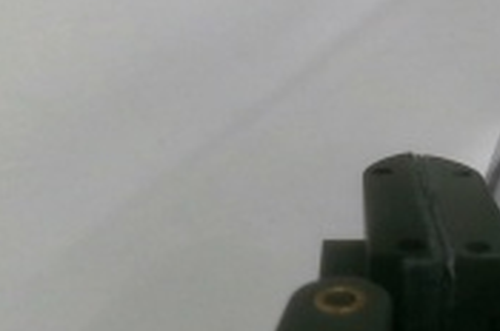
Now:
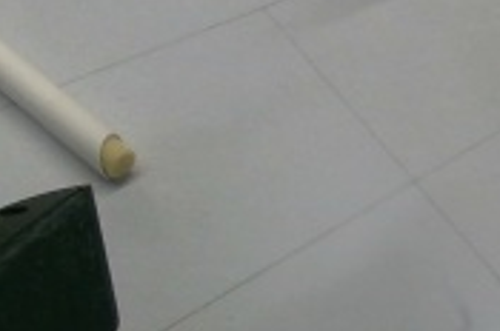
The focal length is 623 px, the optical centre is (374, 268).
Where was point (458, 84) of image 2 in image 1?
out of view
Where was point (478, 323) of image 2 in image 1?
out of view
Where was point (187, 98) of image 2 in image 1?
out of view
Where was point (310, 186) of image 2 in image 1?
out of view
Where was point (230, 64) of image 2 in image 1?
out of view
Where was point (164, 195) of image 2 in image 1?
out of view
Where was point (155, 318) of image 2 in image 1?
out of view
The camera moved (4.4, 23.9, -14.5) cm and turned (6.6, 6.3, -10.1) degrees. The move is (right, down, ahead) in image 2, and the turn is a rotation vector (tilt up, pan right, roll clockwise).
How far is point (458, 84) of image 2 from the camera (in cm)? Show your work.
Match in image 1: out of view, so can't triangulate
Depth ≈ 23.6 cm
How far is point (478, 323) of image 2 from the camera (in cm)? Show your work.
Match in image 1: out of view, so can't triangulate
Depth ≈ 19.4 cm
